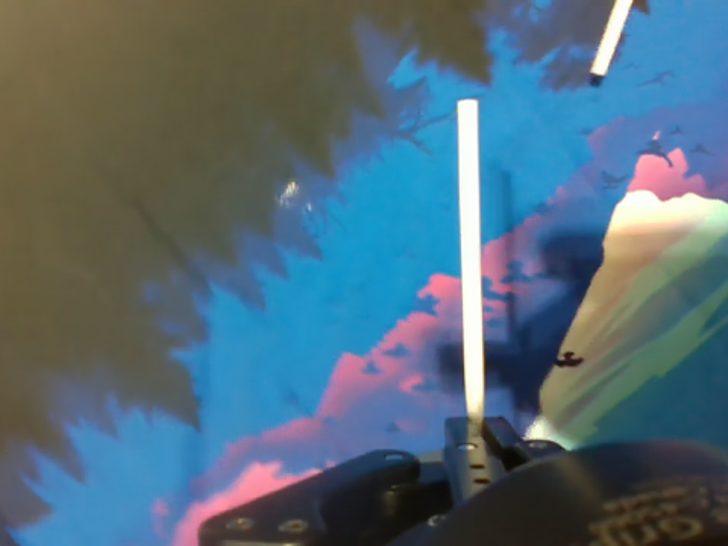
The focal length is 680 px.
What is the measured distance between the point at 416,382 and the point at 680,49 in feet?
0.83

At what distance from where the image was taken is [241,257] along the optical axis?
1.414 feet

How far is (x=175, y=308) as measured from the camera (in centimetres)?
43.6

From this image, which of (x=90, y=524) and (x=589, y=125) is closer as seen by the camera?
(x=589, y=125)

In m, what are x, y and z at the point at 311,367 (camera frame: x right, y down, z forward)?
(-0.033, 0.061, 0.438)

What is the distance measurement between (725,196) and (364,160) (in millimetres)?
218

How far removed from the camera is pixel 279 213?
42.7 centimetres

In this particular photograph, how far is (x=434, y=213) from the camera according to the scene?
423mm

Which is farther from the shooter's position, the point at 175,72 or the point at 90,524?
the point at 90,524

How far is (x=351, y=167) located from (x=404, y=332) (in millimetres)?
109

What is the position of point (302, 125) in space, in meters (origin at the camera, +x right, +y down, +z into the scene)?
(-0.038, -0.091, 0.420)

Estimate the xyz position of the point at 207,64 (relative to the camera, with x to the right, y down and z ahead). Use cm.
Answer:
(-9.5, -12.7, 41.8)

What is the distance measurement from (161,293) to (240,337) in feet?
0.19

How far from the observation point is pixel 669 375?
429mm

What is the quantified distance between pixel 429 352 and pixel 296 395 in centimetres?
9.0

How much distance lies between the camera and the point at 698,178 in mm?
414

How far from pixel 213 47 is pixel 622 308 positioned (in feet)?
0.97

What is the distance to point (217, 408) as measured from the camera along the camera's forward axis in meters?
0.44

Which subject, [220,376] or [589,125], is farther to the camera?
[220,376]

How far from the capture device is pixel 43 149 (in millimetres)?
428

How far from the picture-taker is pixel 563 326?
1.402ft
